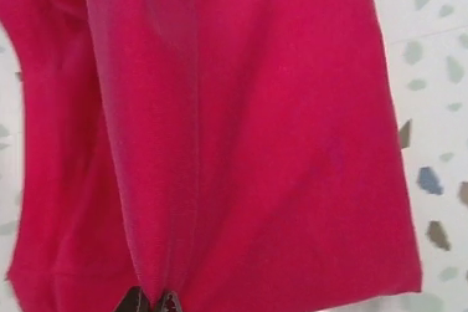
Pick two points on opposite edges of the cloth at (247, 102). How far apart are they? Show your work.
Real size ≈ 21.1 cm
Opposite edges: (25, 140), (386, 79)
Size in pixels = √((386 - 25)² + (140 - 79)²) = 366 px
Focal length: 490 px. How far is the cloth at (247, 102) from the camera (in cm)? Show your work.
Distance from the camera = focal length × real size / size in pixels = 490 × 21.1 / 366 = 28.2 cm
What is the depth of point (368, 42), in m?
0.282
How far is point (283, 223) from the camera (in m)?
0.263
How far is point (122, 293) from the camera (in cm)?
25.0
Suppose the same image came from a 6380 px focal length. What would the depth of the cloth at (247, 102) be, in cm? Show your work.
Distance from the camera = focal length × real size / size in pixels = 6380 × 21.1 / 366 = 367.8 cm
